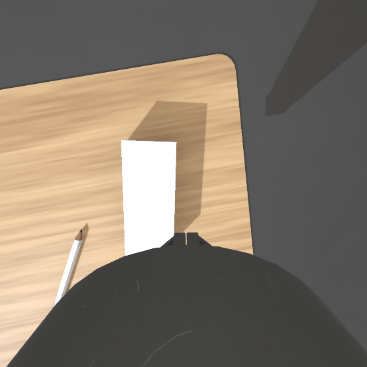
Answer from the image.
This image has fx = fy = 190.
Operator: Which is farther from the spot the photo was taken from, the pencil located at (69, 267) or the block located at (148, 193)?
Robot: Probably the pencil.
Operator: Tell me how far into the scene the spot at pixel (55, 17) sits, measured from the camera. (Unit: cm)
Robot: Maybe 14.4 cm.
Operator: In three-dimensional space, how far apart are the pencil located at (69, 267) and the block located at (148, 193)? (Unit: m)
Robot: I'd say 0.111 m.
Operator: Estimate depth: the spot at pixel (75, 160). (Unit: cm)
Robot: 16.7 cm or so.
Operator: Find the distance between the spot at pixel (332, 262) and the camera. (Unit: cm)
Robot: Estimated at 21.3 cm.
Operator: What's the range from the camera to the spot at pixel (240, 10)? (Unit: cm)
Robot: I'd estimate 15.2 cm.
